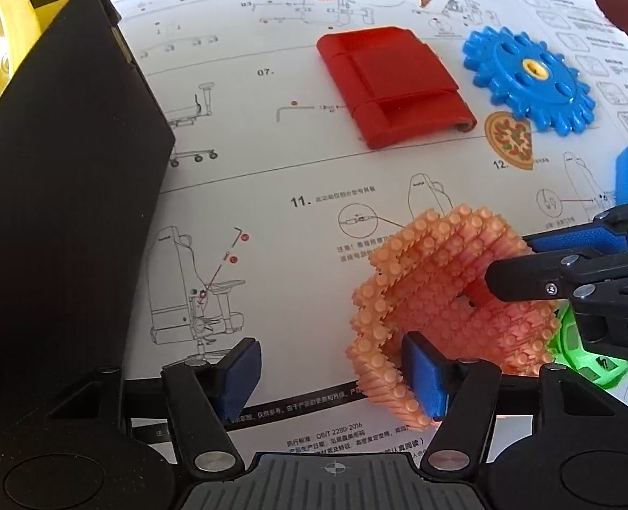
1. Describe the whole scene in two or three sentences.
A gripper with black jaws and blue pads reaches over a white instruction sheet printed with line drawings of a chair. A bumpy orange-pink object sits by the jaws, with a red plastic piece, a blue toothed wheel and a small pizza-slice picture farther back. A black box-like object stands on the left, and part of something bright green shows on the right.
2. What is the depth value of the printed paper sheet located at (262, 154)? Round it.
23cm
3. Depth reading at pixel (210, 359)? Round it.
18cm
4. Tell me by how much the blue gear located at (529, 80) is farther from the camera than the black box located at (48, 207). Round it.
14cm
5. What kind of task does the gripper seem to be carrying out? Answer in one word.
Grasping
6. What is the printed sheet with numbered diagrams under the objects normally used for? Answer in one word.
Instructions
